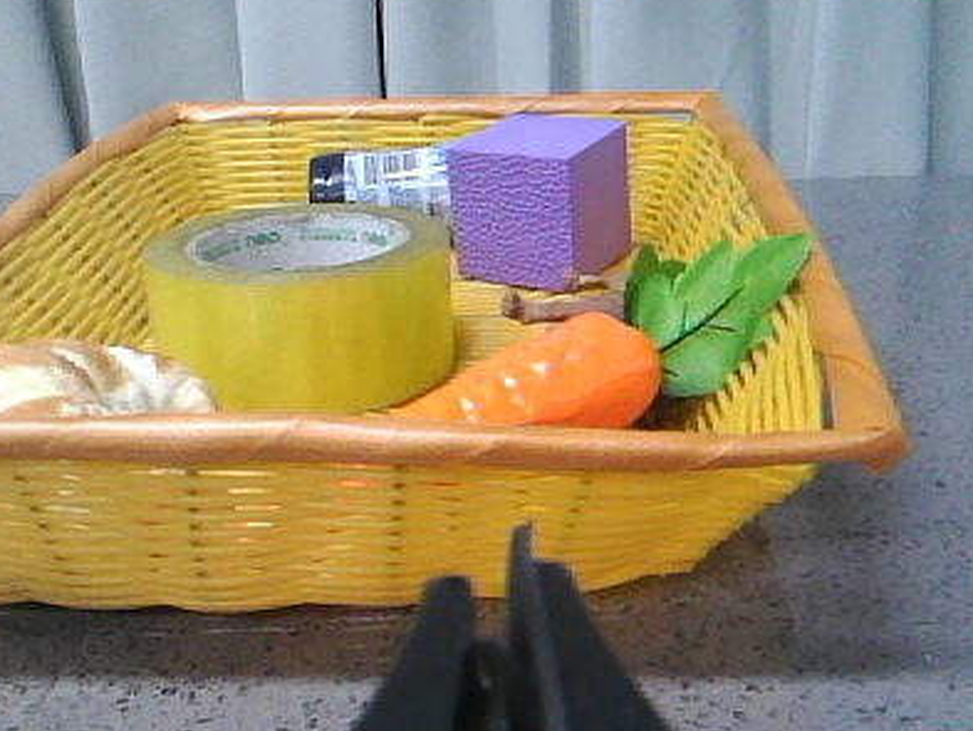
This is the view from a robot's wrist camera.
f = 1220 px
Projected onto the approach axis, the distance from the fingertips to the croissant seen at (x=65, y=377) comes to 20.0 cm.
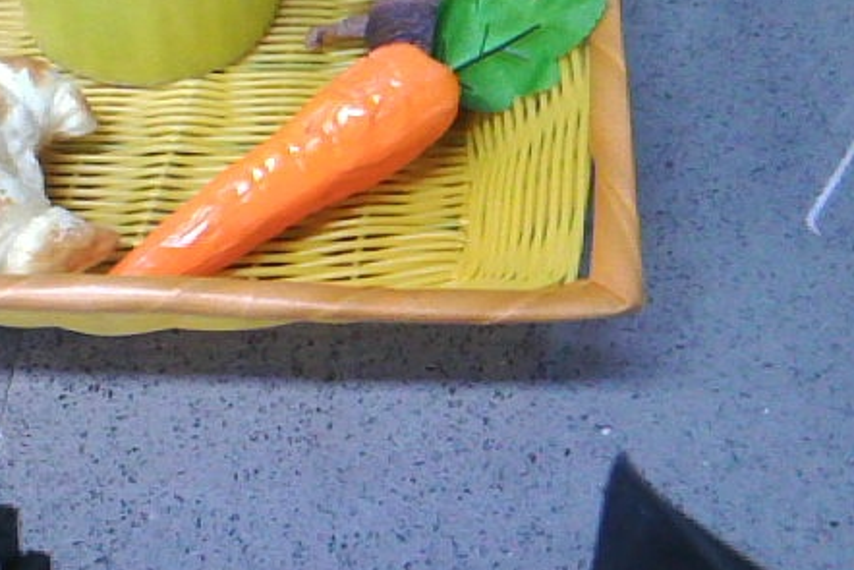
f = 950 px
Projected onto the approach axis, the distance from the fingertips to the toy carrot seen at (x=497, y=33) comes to 24.8 cm.
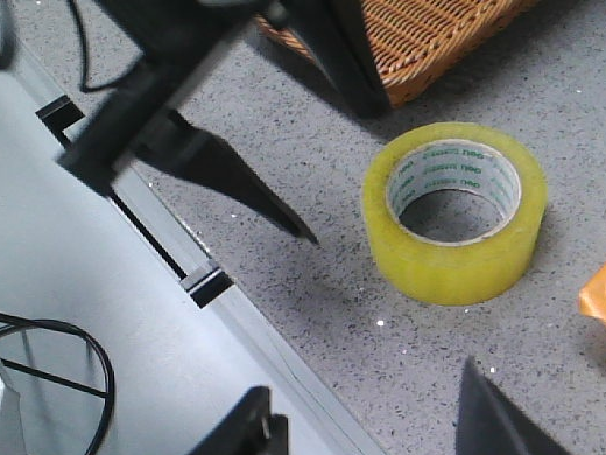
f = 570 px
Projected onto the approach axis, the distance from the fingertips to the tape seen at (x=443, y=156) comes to 28.1 cm.
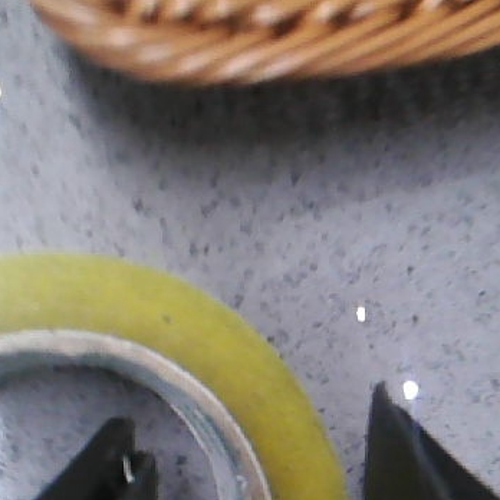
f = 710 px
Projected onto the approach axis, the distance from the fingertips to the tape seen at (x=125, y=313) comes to 2.2 cm.
